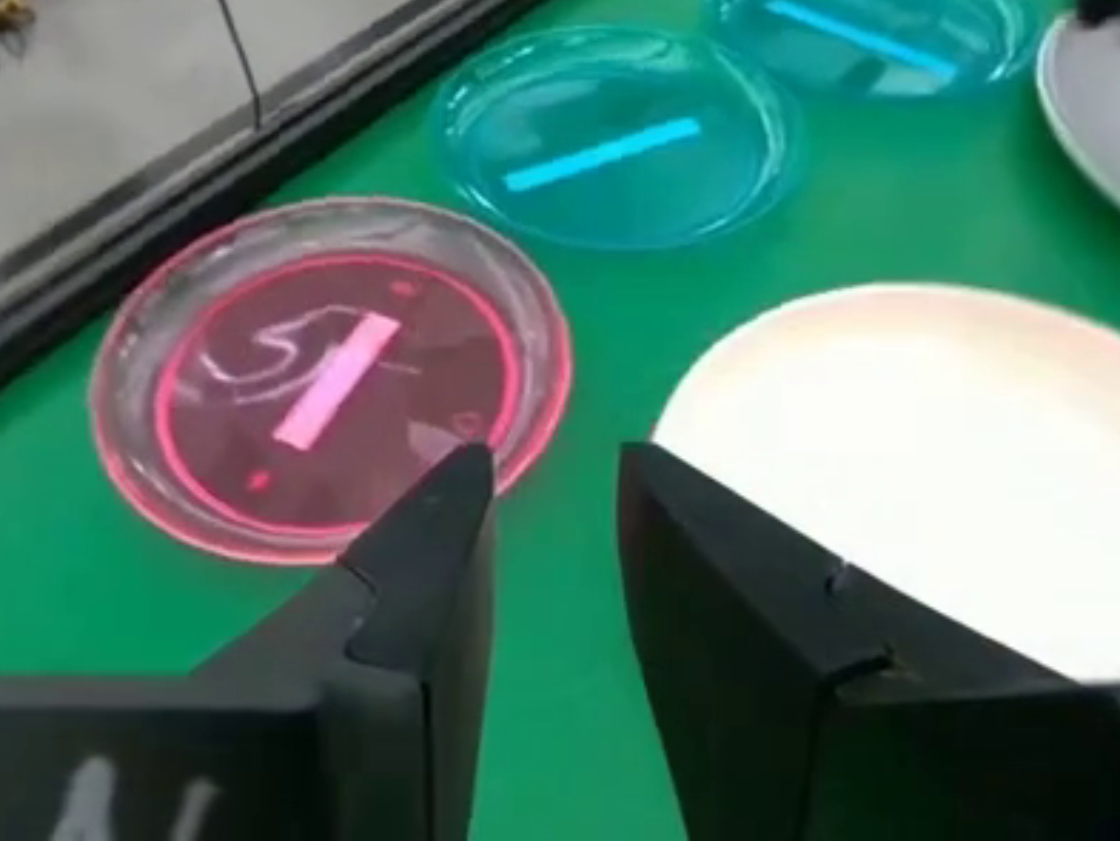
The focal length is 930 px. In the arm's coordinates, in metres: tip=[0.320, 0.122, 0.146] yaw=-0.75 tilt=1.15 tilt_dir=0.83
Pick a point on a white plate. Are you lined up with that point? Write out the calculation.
White plate: pixel (1033, 486)
Spot straight below the gripper: below the image
Error right in the image ≈ 0.155 m
Error up in the image ≈ 0.102 m
Image right, in the arm's axes = (cos(yaw), sin(yaw)) = (cos(-0.75), sin(-0.75)) = (0.732, -0.682)
Image up, in the arm's axes = (-sin(yaw), cos(yaw)) = (0.682, 0.732)
Move = error right × image right + error up × image up = 0.155 × (0.732, -0.682) + 0.102 × (0.682, 0.732) = (0.183, -0.031) m
New position = tip + move = (0.320, 0.122) + (0.183, -0.031) = (0.503, 0.091) m
Distance to move = √(0.183² + (-0.031)²) = 0.186 m
Lined up (within 0.02 m)? 0.186 ≥ 0.02, so no
